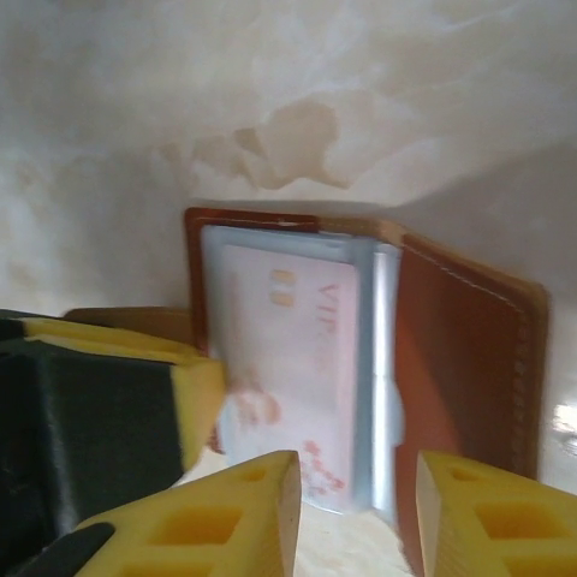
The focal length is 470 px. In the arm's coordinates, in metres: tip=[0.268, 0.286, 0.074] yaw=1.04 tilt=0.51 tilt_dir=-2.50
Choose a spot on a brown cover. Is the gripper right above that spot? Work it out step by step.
Brown cover: pixel (471, 323)
Spot straight below the gripper: (434, 378)
Offset right in the image ~ 0.009 m
Offset up in the image ~ 0.018 m
Image right, in the arm's axes = (cos(yaw), sin(yaw)) = (cos(1.04), sin(1.04)) = (0.506, 0.862)
Image up, in the arm's axes = (-sin(yaw), cos(yaw)) = (-0.862, 0.506)
Move = offset right * image right + offset up * image up = 0.009 * (0.506, 0.862) + 0.018 * (-0.862, 0.506) = (-0.011, 0.017) m
Goal = tip + move = (0.268, 0.286) + (-0.011, 0.017) = (0.257, 0.303) m
Distance to move = sqrt((-0.011)**2 + 0.017**2) = 0.02025 m
Lined up (within 0.02 m)? 0.02025 >= 0.02, so no
